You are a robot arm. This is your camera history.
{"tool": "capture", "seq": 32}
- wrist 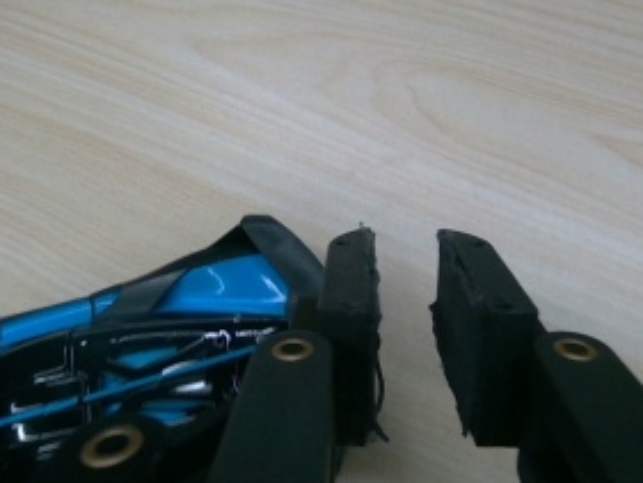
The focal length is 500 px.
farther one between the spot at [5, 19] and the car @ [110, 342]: The spot at [5, 19].
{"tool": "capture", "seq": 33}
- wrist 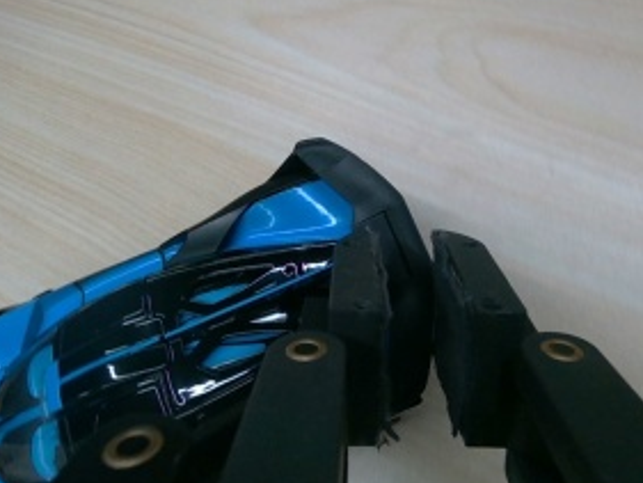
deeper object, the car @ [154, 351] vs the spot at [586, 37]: The spot at [586, 37].
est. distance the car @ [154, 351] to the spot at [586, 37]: 161 millimeters.
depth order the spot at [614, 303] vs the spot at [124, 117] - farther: The spot at [124, 117].
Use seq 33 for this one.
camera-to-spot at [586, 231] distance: 135 millimeters.
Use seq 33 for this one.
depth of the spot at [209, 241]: 123 millimeters.
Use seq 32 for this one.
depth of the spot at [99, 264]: 170 millimeters.
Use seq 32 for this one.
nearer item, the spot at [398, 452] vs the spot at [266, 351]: The spot at [266, 351].
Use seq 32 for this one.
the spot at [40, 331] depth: 111 millimeters.
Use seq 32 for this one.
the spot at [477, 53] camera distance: 184 millimeters.
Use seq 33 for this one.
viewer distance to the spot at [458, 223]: 146 millimeters.
